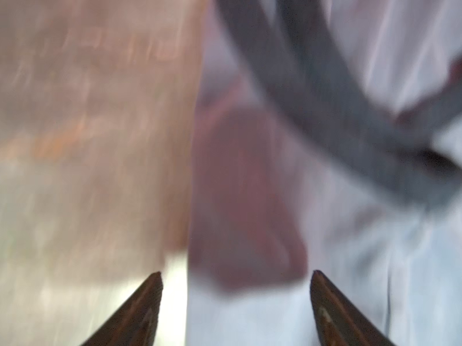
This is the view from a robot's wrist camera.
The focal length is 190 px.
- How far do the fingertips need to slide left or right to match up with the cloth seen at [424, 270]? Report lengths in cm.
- Right 10.6 centimeters
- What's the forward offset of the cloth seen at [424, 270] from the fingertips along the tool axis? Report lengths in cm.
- 1.1 centimeters
